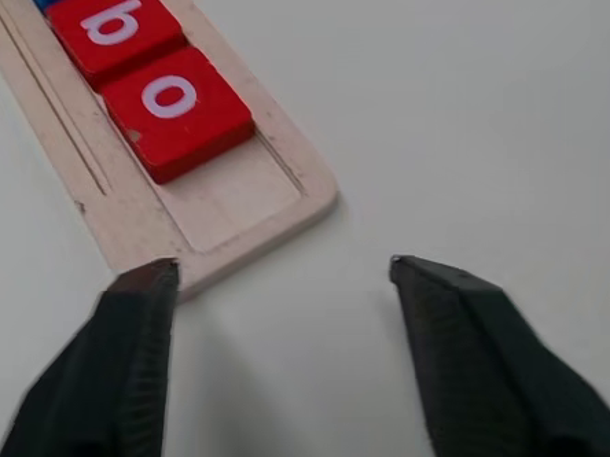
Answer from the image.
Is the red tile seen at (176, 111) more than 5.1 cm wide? No.
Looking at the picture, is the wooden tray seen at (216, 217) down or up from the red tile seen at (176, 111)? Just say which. down
